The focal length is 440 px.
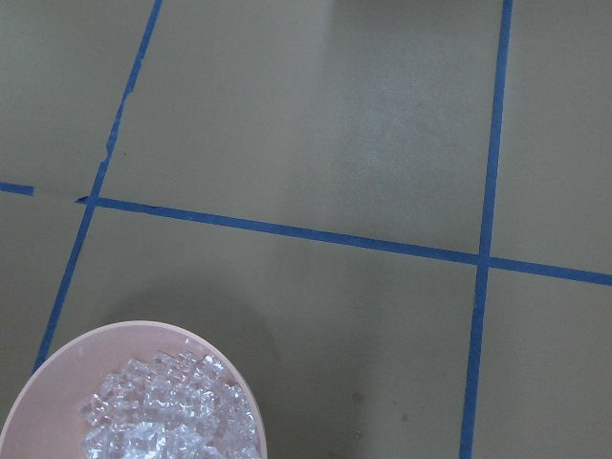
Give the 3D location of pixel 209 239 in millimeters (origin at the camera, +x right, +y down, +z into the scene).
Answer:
(-99, 12, 450)

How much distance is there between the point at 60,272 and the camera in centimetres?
45.7

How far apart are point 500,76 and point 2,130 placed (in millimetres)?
562

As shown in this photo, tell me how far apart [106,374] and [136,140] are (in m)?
0.25

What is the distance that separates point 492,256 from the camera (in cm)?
41.7

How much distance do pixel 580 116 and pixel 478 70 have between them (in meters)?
0.11

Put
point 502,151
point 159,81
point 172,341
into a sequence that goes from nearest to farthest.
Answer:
point 172,341
point 502,151
point 159,81

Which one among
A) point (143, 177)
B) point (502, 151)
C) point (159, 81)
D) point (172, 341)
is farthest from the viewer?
point (159, 81)

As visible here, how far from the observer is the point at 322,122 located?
0.47 metres

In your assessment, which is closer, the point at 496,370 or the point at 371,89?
the point at 496,370

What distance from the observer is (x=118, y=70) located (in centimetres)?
51.8

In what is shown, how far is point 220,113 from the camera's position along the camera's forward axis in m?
0.49

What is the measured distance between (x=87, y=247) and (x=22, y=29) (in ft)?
1.02

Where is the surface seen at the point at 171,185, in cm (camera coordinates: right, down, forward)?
(-14.4, -4.6, 47.1)

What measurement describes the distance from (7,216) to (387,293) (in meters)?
0.41

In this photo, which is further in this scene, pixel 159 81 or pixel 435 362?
pixel 159 81

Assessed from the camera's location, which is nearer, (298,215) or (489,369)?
(489,369)

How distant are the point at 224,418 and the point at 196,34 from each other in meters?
0.42

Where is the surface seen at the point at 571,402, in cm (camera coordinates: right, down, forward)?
(22.7, 15.0, 37.8)

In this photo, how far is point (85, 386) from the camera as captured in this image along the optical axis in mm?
379

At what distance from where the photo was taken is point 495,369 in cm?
39.1

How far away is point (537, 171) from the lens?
0.43 m

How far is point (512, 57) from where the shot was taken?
1.546 feet
